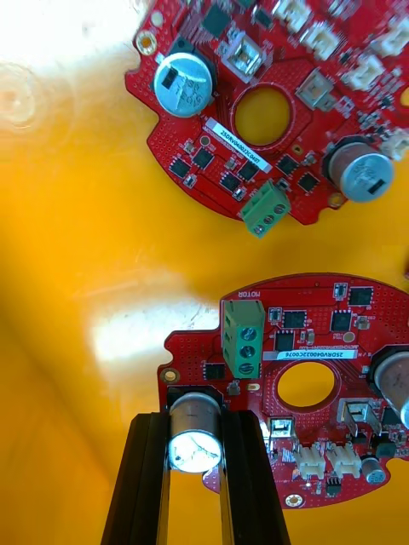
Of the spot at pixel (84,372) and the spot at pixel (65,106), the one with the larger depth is the spot at pixel (84,372).
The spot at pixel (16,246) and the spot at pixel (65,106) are 2.3 inches apart.
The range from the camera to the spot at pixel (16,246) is 5.3 inches.
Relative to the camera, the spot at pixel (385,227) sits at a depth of 5.5 inches.
